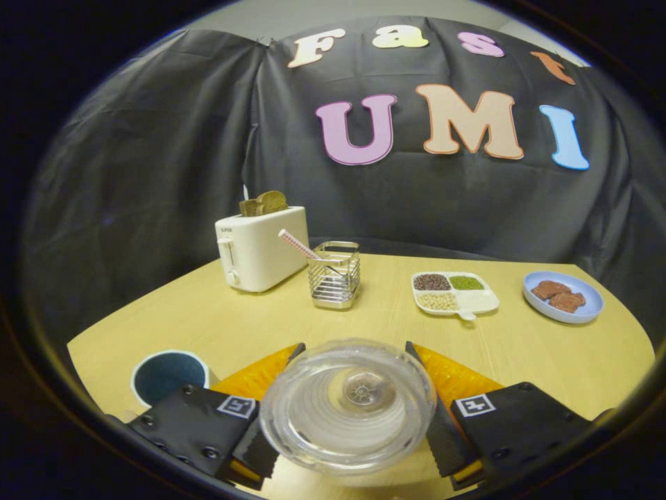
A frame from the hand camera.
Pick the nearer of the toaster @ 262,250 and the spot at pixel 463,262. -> the toaster @ 262,250
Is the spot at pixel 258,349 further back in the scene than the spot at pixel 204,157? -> nope
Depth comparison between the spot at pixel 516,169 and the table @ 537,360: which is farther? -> the spot at pixel 516,169
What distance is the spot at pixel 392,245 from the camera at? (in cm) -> 76.3cm
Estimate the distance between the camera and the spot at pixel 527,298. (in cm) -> 27.9cm
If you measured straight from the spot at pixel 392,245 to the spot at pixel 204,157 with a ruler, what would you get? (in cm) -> 82.6cm
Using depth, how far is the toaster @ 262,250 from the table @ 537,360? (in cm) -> 49.2cm
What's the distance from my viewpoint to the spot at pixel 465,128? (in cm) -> 52.3cm
